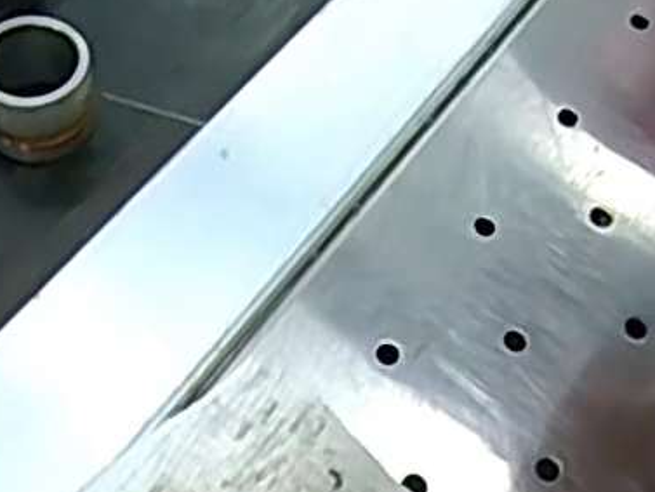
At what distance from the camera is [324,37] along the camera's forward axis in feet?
0.95

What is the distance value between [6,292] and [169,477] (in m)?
0.06

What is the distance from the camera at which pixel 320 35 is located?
0.949 feet

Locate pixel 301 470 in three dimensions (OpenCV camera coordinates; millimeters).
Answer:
(-5, 43, 236)

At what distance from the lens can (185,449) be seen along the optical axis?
0.23m

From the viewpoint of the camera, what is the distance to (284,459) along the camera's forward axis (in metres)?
0.24

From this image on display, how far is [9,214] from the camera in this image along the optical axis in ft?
0.88

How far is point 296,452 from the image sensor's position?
0.24 metres

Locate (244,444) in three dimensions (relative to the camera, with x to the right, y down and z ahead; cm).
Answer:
(-1.6, 3.8, 23.5)

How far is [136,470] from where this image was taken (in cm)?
23.0

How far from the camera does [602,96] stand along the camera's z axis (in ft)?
0.96

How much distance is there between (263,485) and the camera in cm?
23.3

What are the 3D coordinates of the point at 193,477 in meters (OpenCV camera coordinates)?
(-0.025, 0.043, 0.231)
